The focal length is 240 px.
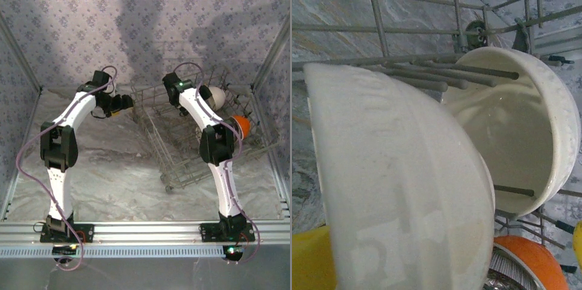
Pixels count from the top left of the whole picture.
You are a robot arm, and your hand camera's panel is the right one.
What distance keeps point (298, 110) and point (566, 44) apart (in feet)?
1.41

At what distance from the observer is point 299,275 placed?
72mm

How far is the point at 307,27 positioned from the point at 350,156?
16.6 cm

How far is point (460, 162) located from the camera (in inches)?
2.74

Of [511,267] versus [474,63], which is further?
[511,267]

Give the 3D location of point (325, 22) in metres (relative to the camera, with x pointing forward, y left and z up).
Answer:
(0.180, 0.082, 0.090)

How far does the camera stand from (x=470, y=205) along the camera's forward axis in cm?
6.8

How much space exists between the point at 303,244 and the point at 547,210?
0.44 meters

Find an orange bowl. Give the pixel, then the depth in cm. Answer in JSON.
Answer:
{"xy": [538, 262], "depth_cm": 20.3}

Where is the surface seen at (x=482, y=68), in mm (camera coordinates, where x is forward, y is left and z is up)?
(157, -30, 52)

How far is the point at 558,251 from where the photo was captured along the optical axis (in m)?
0.41

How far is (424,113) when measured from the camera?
6.9 centimetres

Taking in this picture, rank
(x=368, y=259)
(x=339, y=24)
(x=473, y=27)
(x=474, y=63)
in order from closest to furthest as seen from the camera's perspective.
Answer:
(x=368, y=259) → (x=474, y=63) → (x=339, y=24) → (x=473, y=27)

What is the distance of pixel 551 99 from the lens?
0.11 m

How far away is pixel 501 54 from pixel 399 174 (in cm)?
11.2

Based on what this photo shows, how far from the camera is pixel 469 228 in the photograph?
0.07 meters

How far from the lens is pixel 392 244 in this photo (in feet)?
0.16

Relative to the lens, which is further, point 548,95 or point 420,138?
point 548,95
